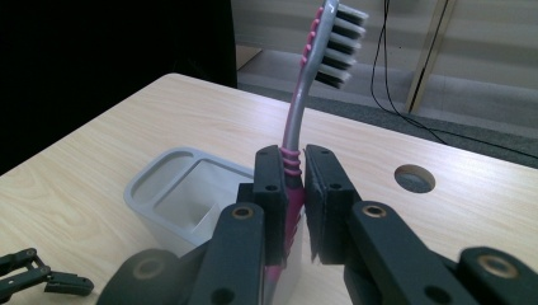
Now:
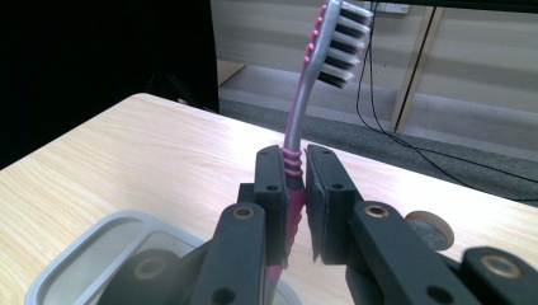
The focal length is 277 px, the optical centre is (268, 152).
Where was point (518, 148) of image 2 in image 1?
[536, 129]
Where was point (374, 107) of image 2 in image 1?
[389, 89]
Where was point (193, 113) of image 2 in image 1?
[219, 89]
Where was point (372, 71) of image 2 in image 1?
[386, 54]
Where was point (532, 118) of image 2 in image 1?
out of view
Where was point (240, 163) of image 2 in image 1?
[260, 129]
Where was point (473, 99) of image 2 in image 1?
[490, 80]
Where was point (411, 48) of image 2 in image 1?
[427, 29]
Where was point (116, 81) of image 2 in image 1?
[143, 66]
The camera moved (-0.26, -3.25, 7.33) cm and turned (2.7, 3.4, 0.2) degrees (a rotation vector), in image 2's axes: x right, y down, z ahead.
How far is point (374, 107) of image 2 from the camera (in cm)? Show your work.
In image 1: (389, 89)
Lens distortion: small
With the camera's turn undone = (389, 89) rotated by (-2.7, -3.4, -0.2) degrees = (369, 104)
Shift in x = 369 − 374 = -5 px, too small to triangulate
Depth by eye ≈ 162.3 cm
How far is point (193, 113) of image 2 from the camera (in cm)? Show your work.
In image 1: (219, 89)
Lens distortion: small
With the camera's turn undone = (219, 89) rotated by (-2.7, -3.4, -0.2) degrees = (202, 102)
Shift in y = 102 − 113 = -11 px
Pixels from centre = 102 − 152 = -50 px
Depth = (focal length × move down − pixels from centre × move ahead) ÷ shift = (277 × (-3.25) − (-50) × 7.33) ÷ (-11) = (-900.25 − (-366.5)) ÷ (-11) = -533.75 ÷ (-11) = 48.5 cm
